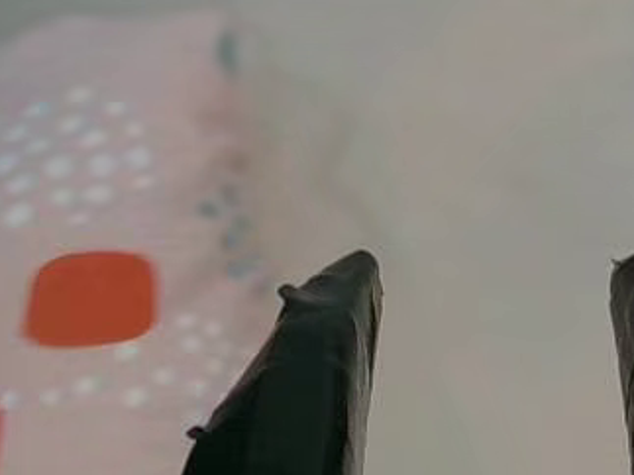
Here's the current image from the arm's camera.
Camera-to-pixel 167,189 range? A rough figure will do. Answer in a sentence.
From the lens, pixel 167,189 is about 461 millimetres away.
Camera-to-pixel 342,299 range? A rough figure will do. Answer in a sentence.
From the lens, pixel 342,299 is about 88 millimetres away.
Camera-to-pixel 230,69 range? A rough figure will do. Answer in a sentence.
From the lens, pixel 230,69 is about 589 millimetres away.
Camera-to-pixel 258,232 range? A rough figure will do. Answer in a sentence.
From the lens, pixel 258,232 is about 609 millimetres away.
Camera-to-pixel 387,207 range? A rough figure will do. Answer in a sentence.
From the lens, pixel 387,207 is about 605 millimetres away.
